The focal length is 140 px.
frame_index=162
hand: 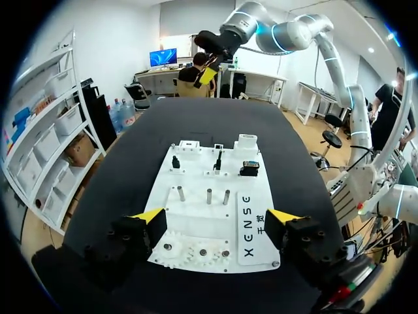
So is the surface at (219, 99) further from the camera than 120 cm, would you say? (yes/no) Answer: No.
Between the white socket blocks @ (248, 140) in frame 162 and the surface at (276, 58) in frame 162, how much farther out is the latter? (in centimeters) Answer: 173.1 cm.
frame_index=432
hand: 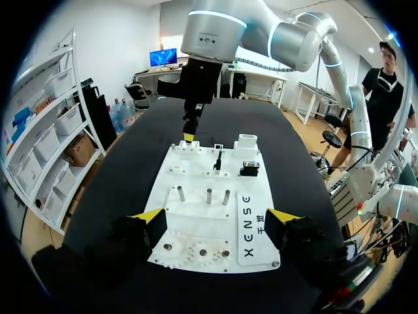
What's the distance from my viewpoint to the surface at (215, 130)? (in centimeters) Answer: 46.3 cm.
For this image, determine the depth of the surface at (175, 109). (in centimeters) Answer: 60.0 cm.
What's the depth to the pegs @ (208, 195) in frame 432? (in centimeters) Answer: 23.2 cm.
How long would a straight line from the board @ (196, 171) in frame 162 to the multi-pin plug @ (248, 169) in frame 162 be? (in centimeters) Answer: 11.7 cm.
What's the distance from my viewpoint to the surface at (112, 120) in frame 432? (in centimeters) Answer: 148.7 cm.
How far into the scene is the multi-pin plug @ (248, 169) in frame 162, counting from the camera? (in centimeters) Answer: 28.7 cm.
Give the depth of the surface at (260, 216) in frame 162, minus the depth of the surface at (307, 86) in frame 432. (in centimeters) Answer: -163.9 cm.
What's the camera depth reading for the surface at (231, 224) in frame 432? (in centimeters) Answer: 22.4 cm.
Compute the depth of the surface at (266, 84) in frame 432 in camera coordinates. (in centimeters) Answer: 245.9 cm.
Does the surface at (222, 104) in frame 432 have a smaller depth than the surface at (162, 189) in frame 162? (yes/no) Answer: No.
